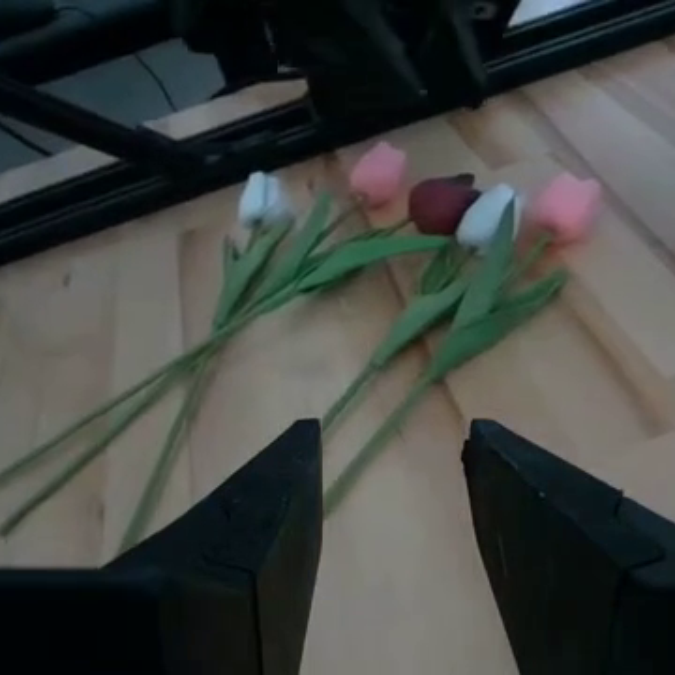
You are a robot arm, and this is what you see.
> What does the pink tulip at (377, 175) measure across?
Approximately 4.4 cm.
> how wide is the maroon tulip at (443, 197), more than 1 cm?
Yes.
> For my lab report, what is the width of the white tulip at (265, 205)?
Approximately 3.4 cm.
